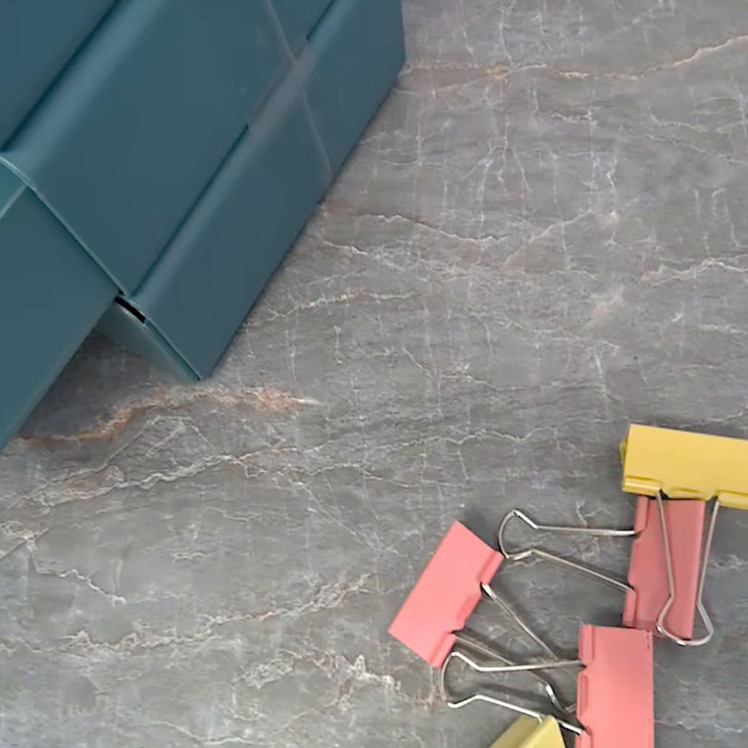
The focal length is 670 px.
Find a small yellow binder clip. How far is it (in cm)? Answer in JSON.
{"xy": [680, 463], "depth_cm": 27.4}
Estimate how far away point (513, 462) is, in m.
0.30
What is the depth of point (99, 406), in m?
0.33
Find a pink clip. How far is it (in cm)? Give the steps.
Location: (461, 566)
Edge pixels: (413, 650), (480, 539)
Size in pixels = sqrt((480 - 413)^2 + (650 - 539)^2) = 130 px
Actual size: about 5.0 cm
Depth = focal length * actual size / size in pixels = 670 * 5.0 / 130 = 25.8 cm
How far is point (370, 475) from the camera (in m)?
0.30
